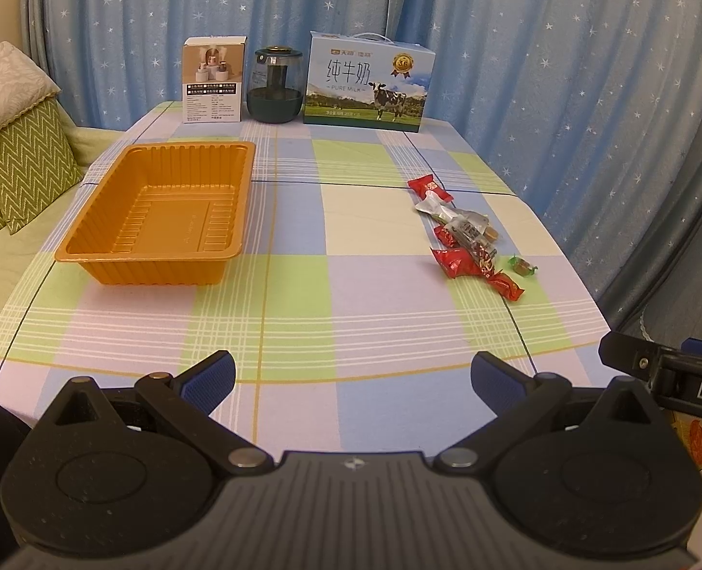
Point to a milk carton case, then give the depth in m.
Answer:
(367, 83), 0.700 m

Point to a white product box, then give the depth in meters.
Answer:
[212,81], 0.638 meters

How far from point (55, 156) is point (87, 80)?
0.376 m

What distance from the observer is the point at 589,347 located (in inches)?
15.42

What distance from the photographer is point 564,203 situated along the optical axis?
3.656 feet

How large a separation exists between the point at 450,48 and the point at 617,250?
0.889 metres

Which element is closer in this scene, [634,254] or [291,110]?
[291,110]

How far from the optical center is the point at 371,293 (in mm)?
414

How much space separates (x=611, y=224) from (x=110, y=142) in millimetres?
1802

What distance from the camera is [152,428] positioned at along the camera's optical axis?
0.081 metres

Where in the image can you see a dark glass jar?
(274,85)

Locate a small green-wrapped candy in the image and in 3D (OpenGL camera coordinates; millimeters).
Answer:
(523, 265), at (244, 26, -472)

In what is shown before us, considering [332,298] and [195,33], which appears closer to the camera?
[332,298]

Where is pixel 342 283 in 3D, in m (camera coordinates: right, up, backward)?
(-0.010, 0.002, -0.420)

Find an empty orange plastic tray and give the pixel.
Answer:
(96,255)

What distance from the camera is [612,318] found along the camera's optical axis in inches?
50.57

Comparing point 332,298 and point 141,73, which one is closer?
point 332,298

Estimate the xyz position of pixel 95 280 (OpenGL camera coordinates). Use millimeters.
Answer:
(-306, 2, -356)

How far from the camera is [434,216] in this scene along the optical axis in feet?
1.753

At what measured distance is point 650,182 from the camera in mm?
848

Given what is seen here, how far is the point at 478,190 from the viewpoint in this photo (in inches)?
25.01

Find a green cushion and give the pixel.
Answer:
(18,167)

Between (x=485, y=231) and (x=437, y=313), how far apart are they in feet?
0.635
